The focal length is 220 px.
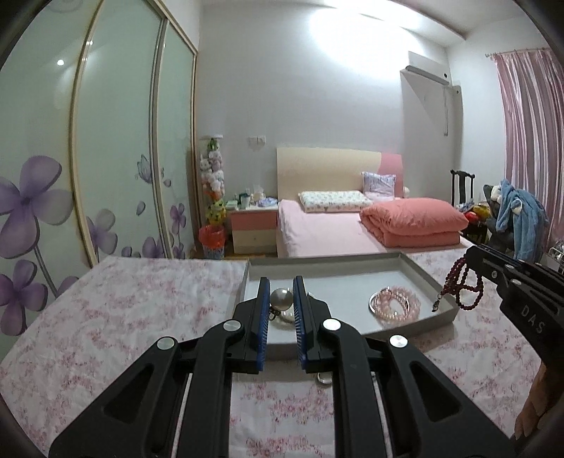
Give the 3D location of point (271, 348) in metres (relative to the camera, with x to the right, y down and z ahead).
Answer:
(-0.010, 0.131, 0.212)

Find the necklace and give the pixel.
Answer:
(461, 285)

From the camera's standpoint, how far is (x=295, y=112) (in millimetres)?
2056

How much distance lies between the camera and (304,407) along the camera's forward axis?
0.527 feet

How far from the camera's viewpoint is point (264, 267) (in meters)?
0.400

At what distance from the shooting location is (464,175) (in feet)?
6.186

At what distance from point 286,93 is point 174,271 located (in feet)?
7.220

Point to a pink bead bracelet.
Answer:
(396, 303)

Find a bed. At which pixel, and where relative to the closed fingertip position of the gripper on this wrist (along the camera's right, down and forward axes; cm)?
(317, 229), offset (25.2, -2.9, 138.9)

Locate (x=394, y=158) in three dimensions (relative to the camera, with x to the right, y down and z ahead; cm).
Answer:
(131.2, -82.0, 218.7)

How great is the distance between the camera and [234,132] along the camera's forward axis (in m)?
2.079

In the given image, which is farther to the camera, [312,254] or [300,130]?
[300,130]

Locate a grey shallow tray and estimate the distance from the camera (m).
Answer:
(416,268), 0.361 m

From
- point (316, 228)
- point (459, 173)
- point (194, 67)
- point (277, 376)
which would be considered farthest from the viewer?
point (459, 173)

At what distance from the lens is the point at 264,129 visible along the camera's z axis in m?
2.094

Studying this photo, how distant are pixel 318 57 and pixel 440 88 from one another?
1.838 m

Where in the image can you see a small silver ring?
[322,379]

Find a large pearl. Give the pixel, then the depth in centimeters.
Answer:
(281, 298), 11.9 centimeters

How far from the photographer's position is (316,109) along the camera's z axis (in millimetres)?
2055

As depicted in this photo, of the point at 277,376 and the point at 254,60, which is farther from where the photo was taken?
the point at 254,60

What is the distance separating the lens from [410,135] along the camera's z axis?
7.143ft

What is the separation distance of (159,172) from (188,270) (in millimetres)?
1254

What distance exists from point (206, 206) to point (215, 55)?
68.78 inches
